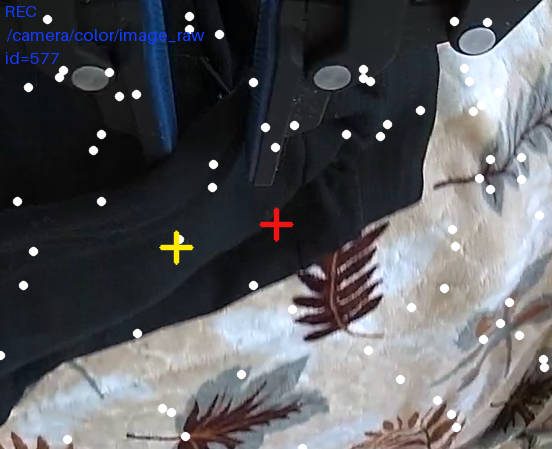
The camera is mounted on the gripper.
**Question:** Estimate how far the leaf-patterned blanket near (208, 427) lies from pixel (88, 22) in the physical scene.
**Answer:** 33.3 centimeters.

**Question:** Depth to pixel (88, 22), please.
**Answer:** 7.0 centimeters.

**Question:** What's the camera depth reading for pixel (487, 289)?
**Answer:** 31.5 centimeters.

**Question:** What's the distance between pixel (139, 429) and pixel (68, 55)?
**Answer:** 31.3 centimeters.

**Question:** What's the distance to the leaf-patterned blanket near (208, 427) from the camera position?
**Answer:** 34.2 centimeters.

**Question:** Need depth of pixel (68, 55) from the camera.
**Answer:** 7.1 centimeters.

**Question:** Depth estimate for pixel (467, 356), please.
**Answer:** 38.8 centimeters.

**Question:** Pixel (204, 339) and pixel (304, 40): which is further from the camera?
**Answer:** Pixel (204, 339).

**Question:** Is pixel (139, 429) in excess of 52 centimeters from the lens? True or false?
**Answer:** False.

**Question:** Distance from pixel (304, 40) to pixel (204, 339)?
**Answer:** 23.8 centimeters.

